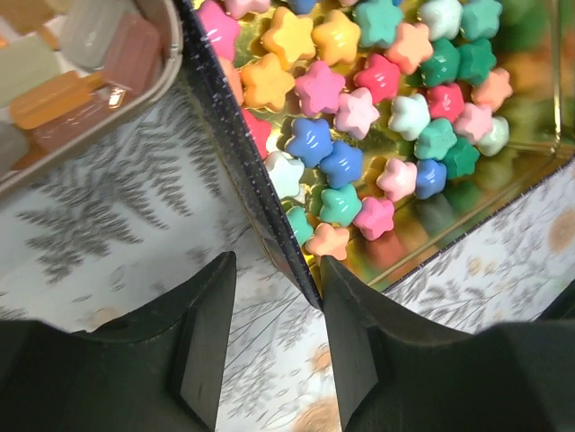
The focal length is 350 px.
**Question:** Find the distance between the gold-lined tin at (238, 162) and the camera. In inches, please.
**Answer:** Approximately 4.8in.

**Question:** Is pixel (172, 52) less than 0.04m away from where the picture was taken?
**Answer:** Nope

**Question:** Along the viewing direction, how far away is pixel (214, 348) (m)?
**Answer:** About 0.102m from the camera.

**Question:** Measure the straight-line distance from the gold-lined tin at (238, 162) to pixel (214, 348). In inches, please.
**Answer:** Best guess: 2.4in.

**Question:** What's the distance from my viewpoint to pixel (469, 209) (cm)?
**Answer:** Estimated at 17.4cm.

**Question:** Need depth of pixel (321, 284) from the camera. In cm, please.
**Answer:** 14.9cm from the camera.

